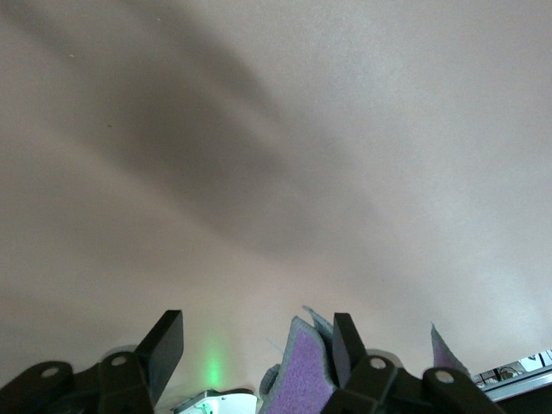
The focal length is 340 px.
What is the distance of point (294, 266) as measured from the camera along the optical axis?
487mm

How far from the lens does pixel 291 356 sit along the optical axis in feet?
0.685

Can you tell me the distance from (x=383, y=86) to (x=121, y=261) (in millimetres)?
362

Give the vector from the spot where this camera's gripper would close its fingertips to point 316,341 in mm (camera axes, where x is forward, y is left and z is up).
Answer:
(26, -32, -12)

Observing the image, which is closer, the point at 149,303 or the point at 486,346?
the point at 149,303

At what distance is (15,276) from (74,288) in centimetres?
6.5

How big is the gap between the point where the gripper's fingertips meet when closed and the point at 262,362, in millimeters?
624

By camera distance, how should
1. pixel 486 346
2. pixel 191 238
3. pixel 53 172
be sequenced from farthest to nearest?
pixel 486 346 → pixel 191 238 → pixel 53 172

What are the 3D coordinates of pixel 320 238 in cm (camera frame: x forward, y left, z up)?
(45.1, -5.6, -3.7)

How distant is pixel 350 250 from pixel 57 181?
14.45 inches

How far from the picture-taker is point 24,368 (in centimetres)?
56.8

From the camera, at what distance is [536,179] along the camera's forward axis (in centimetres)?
44.0

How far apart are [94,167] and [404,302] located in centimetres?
56.2

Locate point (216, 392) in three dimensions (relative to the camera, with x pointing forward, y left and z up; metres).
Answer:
(0.796, 0.148, -0.437)

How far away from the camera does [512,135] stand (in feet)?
1.243

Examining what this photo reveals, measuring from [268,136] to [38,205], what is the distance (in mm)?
244

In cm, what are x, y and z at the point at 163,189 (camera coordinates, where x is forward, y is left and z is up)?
(34.9, 12.1, 2.2)

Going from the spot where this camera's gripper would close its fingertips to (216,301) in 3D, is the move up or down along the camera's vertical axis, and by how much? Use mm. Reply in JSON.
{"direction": "down", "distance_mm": 79}

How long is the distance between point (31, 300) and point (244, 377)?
49.4 centimetres

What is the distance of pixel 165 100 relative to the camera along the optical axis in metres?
0.284

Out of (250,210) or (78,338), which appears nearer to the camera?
(250,210)

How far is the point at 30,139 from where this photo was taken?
0.288 meters

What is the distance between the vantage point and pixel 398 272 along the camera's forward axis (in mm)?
552

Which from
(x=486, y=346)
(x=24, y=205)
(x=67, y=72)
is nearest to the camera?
(x=67, y=72)

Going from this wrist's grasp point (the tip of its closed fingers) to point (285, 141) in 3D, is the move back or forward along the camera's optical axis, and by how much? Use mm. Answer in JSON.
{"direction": "forward", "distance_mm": 169}

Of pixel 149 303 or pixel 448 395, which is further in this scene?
pixel 149 303

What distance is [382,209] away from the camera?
16.96 inches
